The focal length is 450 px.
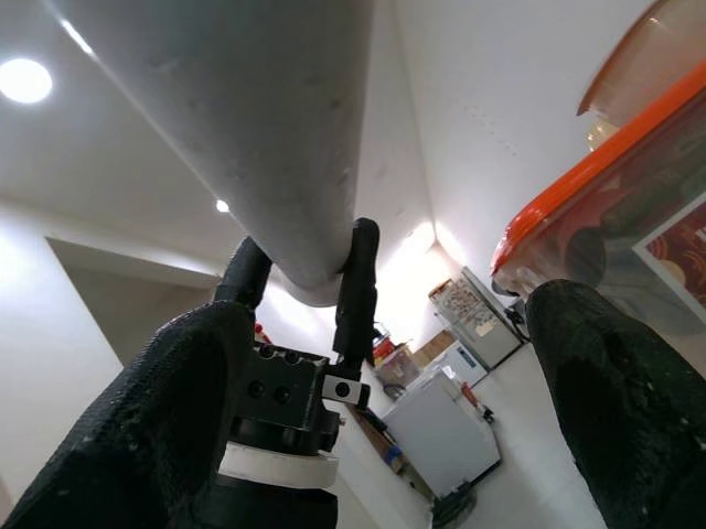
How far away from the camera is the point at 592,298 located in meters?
0.087

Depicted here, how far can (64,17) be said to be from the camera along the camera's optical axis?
90mm

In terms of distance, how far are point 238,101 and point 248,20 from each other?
0.052ft

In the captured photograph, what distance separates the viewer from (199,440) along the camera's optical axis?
74 millimetres

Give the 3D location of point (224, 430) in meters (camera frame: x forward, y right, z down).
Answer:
(0.084, -0.024, 0.032)

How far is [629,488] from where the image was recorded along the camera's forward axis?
0.067 m

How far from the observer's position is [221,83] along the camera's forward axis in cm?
8.3

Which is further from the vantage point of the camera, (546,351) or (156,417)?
(546,351)

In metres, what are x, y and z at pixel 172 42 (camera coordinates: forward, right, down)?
(0.080, -0.032, -0.039)

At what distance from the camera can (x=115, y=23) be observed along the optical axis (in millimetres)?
84

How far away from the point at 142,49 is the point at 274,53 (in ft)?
0.080

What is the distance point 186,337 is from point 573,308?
0.070 metres

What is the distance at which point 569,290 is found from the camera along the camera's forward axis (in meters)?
0.092

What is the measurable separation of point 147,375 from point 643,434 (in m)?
0.073

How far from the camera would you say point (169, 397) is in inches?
2.62

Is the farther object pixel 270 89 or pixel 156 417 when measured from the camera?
pixel 270 89

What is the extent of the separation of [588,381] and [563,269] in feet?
1.275

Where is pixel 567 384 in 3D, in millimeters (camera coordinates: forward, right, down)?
(80, 38, 22)

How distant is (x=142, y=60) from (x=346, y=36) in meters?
0.043

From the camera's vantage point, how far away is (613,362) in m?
0.069
